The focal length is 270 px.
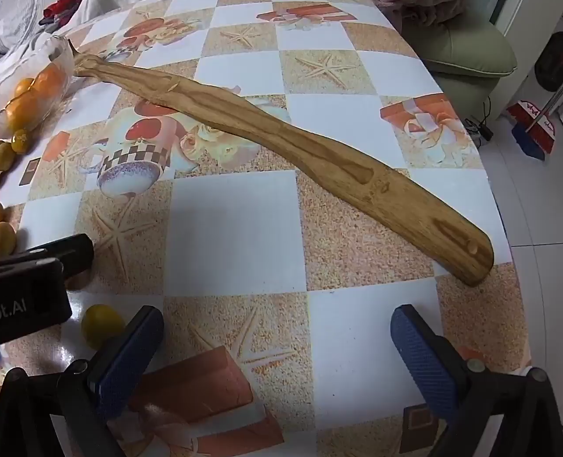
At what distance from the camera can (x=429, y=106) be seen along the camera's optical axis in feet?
0.536

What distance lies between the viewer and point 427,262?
121 millimetres

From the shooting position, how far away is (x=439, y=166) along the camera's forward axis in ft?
0.469

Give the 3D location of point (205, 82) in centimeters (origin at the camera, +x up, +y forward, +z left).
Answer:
(10.8, 17.2, 5.6)

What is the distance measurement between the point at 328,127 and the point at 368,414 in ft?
0.507

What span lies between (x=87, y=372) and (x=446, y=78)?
787 millimetres

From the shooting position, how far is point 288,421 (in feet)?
0.306

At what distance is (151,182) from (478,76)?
75.6 cm

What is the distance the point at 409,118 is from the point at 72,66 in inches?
11.88

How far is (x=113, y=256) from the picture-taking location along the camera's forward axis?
4.75 inches

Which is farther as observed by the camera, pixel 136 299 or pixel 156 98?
pixel 156 98

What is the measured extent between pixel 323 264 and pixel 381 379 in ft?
0.197

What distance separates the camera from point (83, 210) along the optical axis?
0.429 feet

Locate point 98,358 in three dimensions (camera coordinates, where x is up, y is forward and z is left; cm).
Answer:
(-4.2, 6.5, 5.9)

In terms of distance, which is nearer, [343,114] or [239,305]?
[239,305]

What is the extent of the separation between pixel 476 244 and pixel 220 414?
148mm

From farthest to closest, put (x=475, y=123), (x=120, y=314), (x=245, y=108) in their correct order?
(x=475, y=123) > (x=245, y=108) > (x=120, y=314)

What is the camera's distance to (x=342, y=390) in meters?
0.099

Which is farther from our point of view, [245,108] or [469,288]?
[245,108]

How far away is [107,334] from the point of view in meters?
0.094

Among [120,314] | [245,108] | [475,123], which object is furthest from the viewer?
[475,123]

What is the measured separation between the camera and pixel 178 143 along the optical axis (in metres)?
0.149

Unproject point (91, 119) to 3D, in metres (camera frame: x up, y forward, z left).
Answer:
(0.087, 0.162, 0.149)
